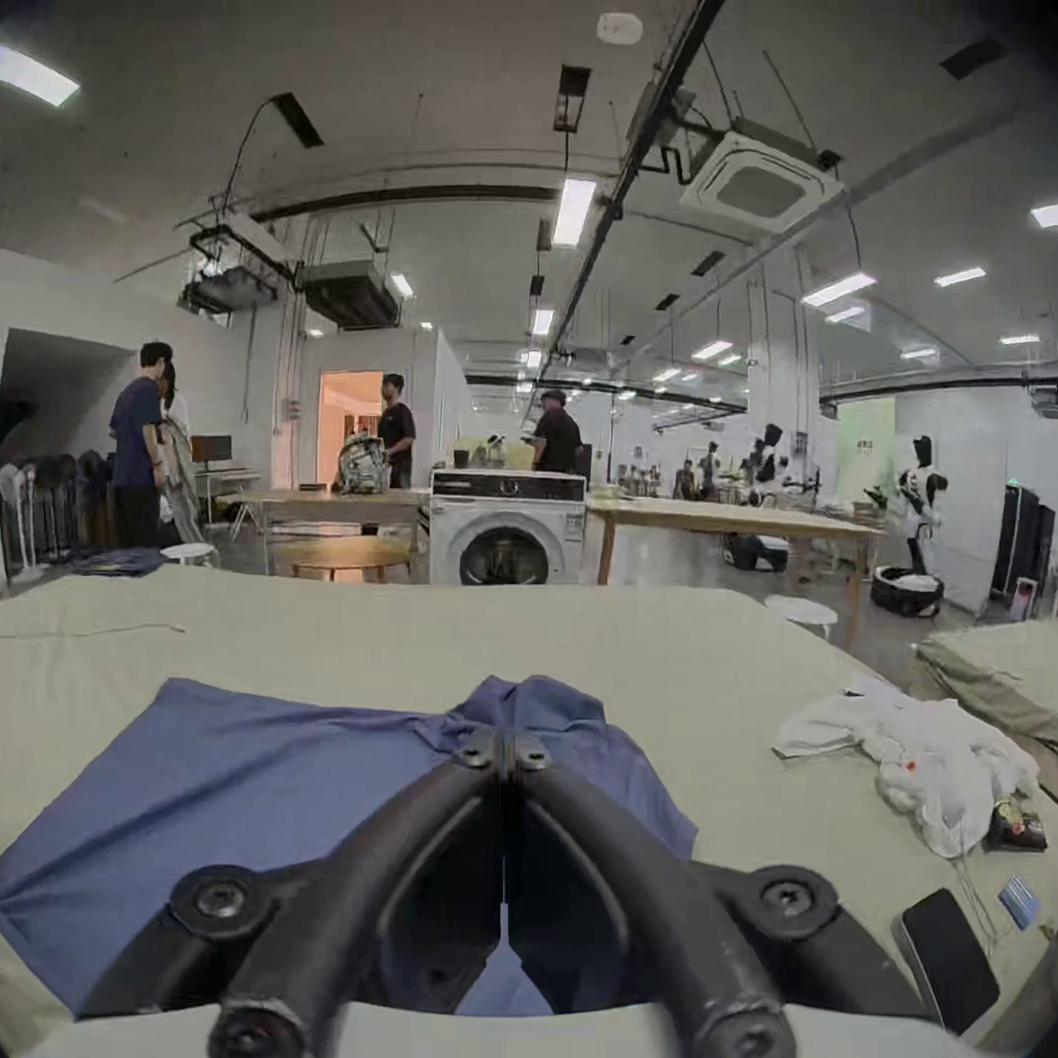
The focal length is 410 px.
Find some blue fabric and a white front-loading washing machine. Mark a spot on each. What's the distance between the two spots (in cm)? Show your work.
Blue fabric: pixel (217, 777), depth ≈ 31.4 cm
White front-loading washing machine: pixel (500, 527), depth ≈ 153.3 cm
Offset across the image ≈ 43.4 cm
Depth offset = 153.3 - 31.4 = 121.9 cm
Total distance = √(offset across the image² + depth offset²) = √(43.4² + 121.9²) = 129.4 cm
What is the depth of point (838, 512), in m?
3.61
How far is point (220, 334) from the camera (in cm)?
463.6
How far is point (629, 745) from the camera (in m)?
0.41
